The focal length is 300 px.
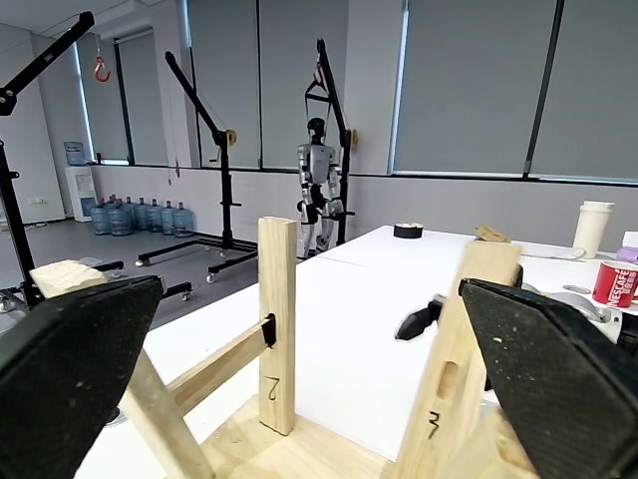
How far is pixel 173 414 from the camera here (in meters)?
0.182

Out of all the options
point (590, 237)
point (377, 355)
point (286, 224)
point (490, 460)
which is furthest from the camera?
point (590, 237)

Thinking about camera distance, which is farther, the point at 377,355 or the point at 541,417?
the point at 377,355

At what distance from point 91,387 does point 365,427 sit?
30.4 centimetres

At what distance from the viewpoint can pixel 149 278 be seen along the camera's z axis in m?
0.092

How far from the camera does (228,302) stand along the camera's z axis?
0.553 metres

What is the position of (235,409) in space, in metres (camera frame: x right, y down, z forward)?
(-0.089, 0.159, 0.327)

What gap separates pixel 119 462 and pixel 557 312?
348 mm

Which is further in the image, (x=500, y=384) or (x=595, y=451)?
(x=500, y=384)

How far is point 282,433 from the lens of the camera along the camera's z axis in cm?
28.6

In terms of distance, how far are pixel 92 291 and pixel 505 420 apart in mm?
107

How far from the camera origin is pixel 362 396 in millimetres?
358

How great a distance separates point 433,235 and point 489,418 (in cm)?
114.2

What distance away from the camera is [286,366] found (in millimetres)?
269

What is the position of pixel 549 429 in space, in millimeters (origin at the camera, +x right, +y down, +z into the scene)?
(47, 34, 61)

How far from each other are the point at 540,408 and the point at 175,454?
20.5 centimetres

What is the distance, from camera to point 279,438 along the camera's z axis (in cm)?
28.6

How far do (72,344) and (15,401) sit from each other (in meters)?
0.014

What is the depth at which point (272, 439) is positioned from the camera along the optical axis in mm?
284

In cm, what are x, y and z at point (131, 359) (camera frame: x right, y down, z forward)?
(-5.1, 2.6, 8.2)

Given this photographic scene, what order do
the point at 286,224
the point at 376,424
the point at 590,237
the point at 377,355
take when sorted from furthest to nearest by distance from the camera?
the point at 590,237, the point at 377,355, the point at 376,424, the point at 286,224

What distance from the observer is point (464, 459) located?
0.092 m
